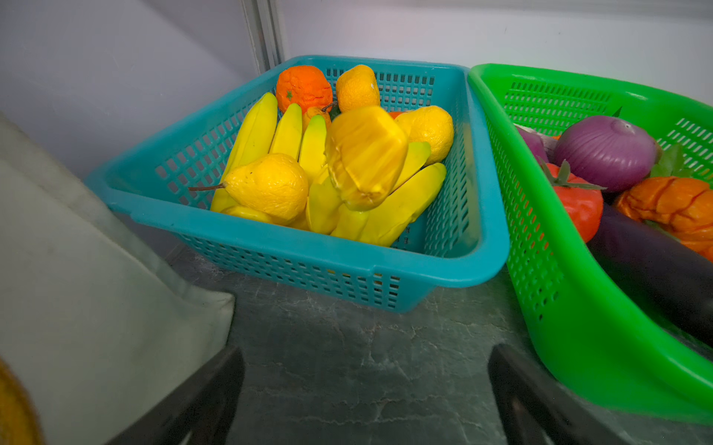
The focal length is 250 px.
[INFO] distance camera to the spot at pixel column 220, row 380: 82 mm
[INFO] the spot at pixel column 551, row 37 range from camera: 319 mm
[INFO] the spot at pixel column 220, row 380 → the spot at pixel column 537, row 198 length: 171 mm
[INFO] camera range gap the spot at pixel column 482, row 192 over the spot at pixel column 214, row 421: 69 mm
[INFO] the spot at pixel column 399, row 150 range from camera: 93 mm
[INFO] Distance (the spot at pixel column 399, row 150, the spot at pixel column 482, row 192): 83 mm
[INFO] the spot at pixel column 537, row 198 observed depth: 143 mm
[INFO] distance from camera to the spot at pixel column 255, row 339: 194 mm
